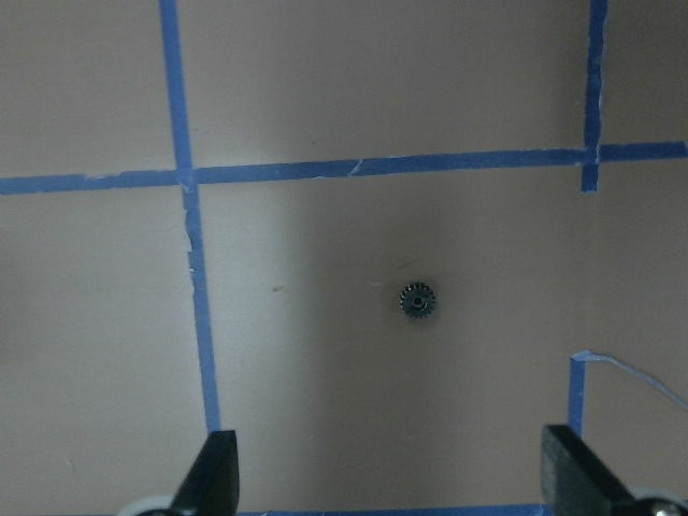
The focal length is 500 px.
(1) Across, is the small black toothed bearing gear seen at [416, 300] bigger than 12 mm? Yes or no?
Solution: yes
